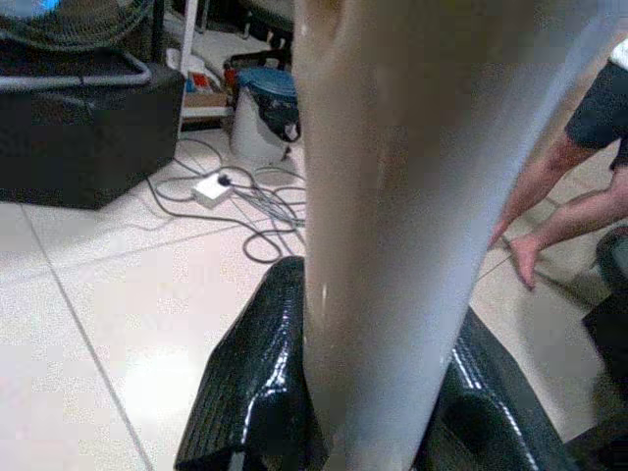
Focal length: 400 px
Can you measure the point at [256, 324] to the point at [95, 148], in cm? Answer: ~97.9 cm
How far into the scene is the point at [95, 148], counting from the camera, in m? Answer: ~0.889 m
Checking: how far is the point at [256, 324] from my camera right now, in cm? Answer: ~6.5 cm
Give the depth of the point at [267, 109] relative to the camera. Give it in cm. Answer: ~124.9 cm
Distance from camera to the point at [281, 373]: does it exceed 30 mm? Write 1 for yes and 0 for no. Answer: 1
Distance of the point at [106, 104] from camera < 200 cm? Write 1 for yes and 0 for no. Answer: 1
